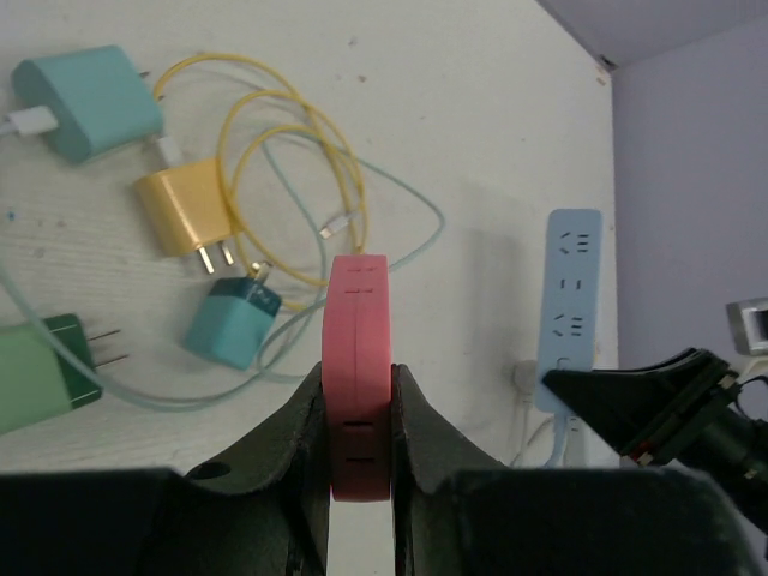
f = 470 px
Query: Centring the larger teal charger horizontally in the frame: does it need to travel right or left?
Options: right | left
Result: right
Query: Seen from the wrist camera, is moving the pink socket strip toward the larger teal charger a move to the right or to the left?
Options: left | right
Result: left
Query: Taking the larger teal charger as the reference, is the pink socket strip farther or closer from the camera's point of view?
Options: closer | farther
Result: closer
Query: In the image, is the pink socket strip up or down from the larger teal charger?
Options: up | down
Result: down
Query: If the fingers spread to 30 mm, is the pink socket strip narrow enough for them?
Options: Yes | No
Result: Yes
